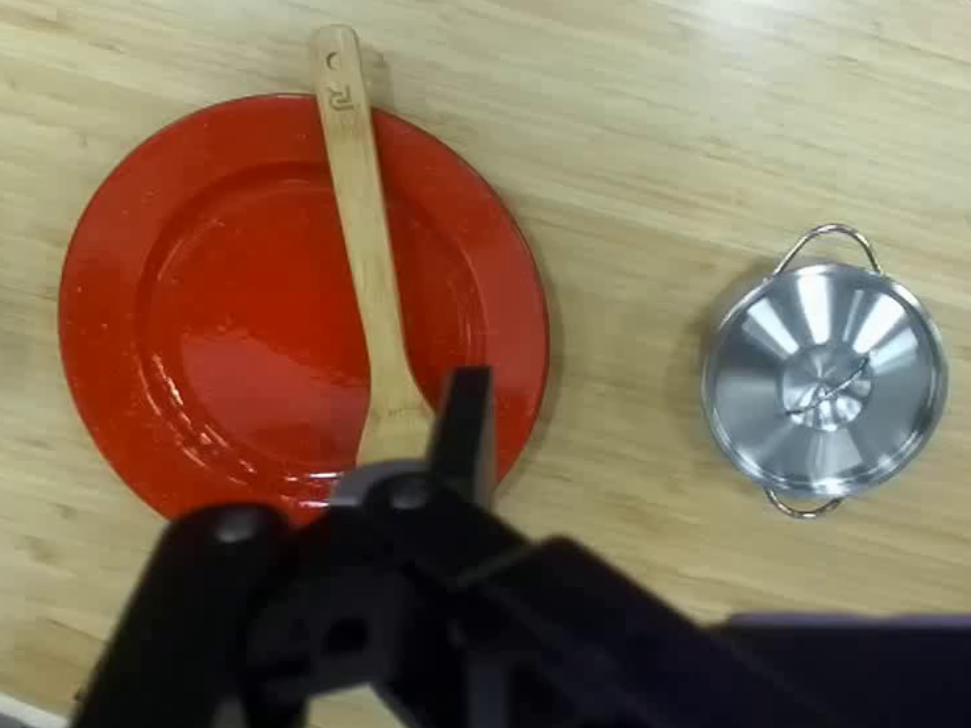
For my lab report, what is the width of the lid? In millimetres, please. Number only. 122
